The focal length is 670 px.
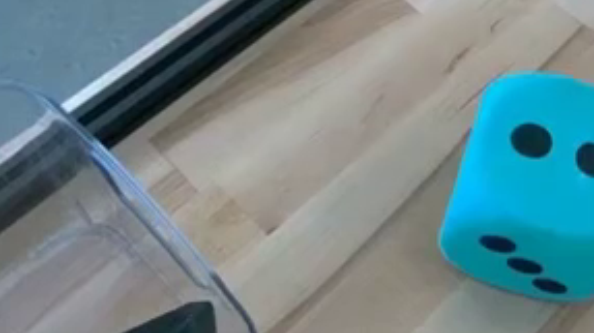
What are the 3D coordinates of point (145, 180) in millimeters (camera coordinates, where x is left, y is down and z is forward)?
(78, 8, 370)

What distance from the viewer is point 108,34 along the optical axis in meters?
1.479

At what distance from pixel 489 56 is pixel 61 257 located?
0.260 m

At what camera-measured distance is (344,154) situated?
0.369 m

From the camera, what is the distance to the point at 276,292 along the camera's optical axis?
336mm

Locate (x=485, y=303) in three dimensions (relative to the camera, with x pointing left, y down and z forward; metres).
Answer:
(-0.095, 0.069, 0.324)

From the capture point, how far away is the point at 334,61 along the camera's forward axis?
397 mm

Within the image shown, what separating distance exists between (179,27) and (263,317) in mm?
175

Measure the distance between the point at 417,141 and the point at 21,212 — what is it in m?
0.209

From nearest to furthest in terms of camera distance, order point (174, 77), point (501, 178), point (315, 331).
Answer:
point (501, 178) < point (315, 331) < point (174, 77)

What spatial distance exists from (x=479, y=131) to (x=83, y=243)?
0.674 feet

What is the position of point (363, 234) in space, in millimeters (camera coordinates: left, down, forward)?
(-35, 36, 347)

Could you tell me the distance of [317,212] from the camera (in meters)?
0.354

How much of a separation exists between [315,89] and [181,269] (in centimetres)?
12.6

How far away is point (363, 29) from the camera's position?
40.7 centimetres

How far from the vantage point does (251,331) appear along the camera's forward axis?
0.327 metres

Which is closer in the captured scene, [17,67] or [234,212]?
[234,212]

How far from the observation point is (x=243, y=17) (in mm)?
392

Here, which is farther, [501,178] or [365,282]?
[365,282]

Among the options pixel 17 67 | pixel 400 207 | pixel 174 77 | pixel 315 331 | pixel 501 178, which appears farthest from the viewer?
pixel 17 67

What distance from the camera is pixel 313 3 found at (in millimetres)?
418

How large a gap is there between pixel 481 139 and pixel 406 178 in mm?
84

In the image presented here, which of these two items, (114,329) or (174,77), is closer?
(114,329)
